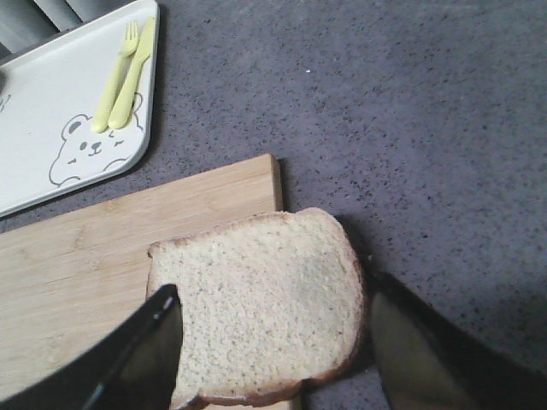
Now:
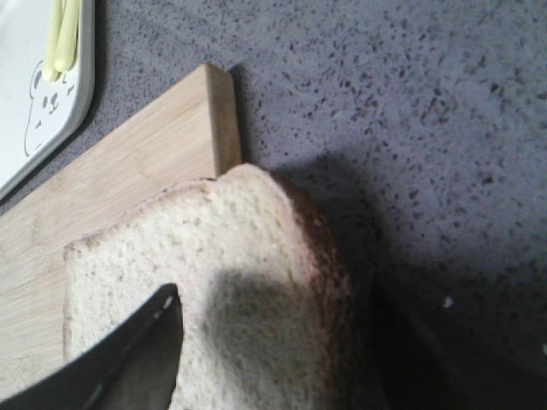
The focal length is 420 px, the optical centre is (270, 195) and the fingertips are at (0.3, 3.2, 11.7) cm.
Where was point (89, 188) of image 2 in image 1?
[153, 212]
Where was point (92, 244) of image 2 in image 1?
[180, 244]
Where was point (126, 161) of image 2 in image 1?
[195, 199]
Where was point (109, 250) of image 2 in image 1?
[200, 247]
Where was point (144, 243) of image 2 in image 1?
[234, 243]
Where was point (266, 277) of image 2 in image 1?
[325, 261]
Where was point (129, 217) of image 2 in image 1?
[221, 228]
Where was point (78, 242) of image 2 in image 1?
[165, 242]
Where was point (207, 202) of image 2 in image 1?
[285, 224]
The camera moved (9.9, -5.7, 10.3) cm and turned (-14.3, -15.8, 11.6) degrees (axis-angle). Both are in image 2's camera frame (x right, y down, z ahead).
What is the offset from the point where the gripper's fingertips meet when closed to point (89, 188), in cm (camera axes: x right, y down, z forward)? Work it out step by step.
In image 1: (153, 212)
Lens distortion: small
With the camera's turn undone = (153, 212) rotated by (14.3, 15.8, -11.6) degrees = (266, 119)
Parallax in x = 266 - 89 = 177 px
Pixels from centre = 266 - 270 = -4 px
Depth = (focal length * move right - pixels from centre * move ahead) / parallax = (420 * 9.9 - (-4) * 10.3) / 177 = (4158 - (-41.2)) / 177 = 4199.2 / 177 = 23.7 cm
Right of the camera = (x - centre x) * depth / focal length = (89 - 270) * 23.7 / 420 = -10.2 cm
Down from the camera = (y - centre y) * depth / focal length = (188 - 195) * 23.7 / 420 = -0.4 cm
Offset = (right, down, depth) - fingertips = (-10.2, -0.4, 23.7) - (0.3, 3.2, 11.7) = (-10.5, -3.6, 12.0) cm
Would the fingertips close on that exact spot? no
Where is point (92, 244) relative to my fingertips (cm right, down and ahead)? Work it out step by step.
In image 1: (180, 244)
Lens distortion: small
With the camera's turn undone = (180, 244) rotated by (14.3, 15.8, -11.6) degrees = (298, 144)
Parallax in x = 298 - 92 = 206 px
Pixels from centre = 298 - 270 = 28 px
Depth = (focal length * move right - pixels from centre * move ahead) / parallax = (420 * 9.9 - 28 * 10.3) / 206 = (4158 - 288.4) / 206 = 3869.6 / 206 = 18.8 cm
Right of the camera = (x - centre x) * depth / focal length = (92 - 270) * 18.8 / 420 = -8.0 cm
Down from the camera = (y - centre y) * depth / focal length = (244 - 195) * 18.8 / 420 = 2.2 cm
Offset = (right, down, depth) - fingertips = (-8.0, 2.2, 18.8) - (0.3, 3.2, 11.7) = (-8.3, -1.0, 7.1) cm
Would the fingertips close on that exact spot? no
